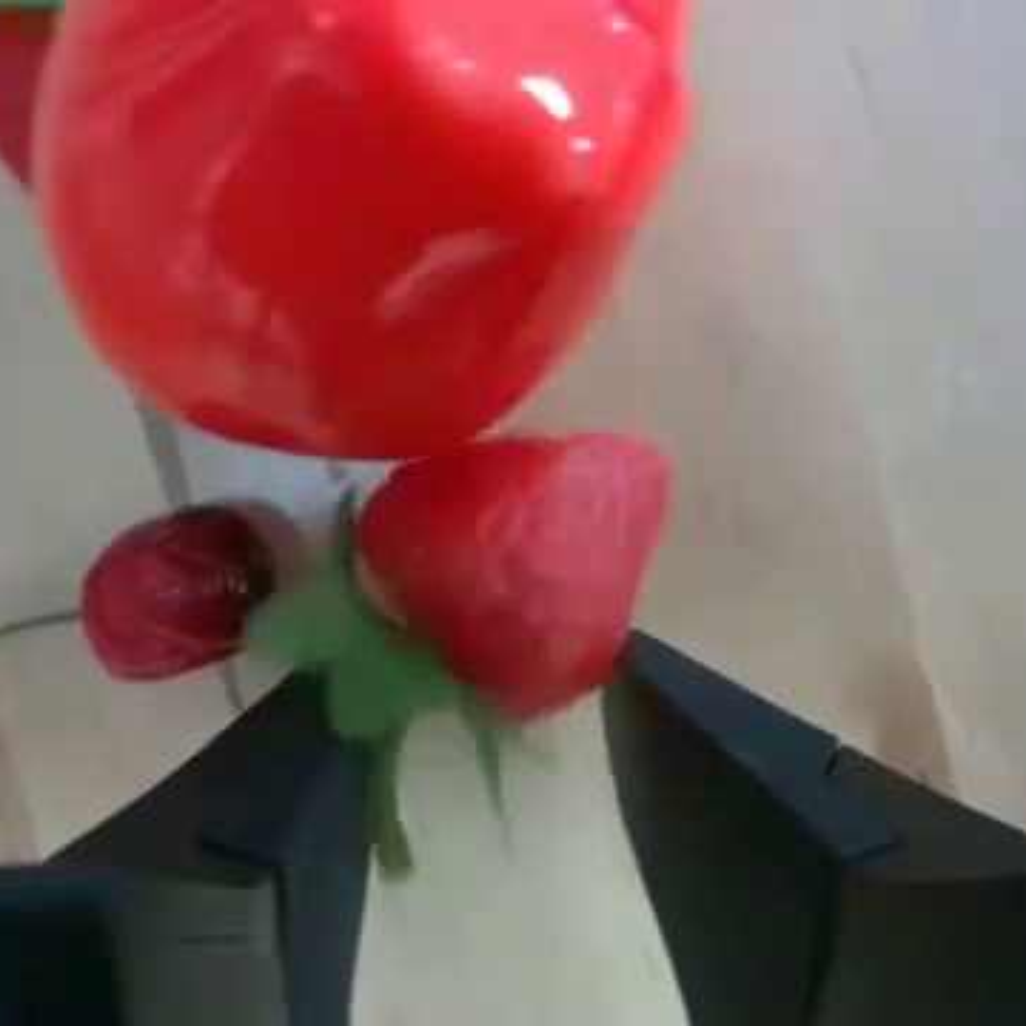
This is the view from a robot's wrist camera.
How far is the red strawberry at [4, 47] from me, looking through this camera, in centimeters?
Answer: Maybe 9.8 centimeters.
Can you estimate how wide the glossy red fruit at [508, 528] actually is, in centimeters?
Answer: I'd estimate 2.9 centimeters.
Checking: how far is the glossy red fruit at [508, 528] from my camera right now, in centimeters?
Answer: Around 9.2 centimeters.
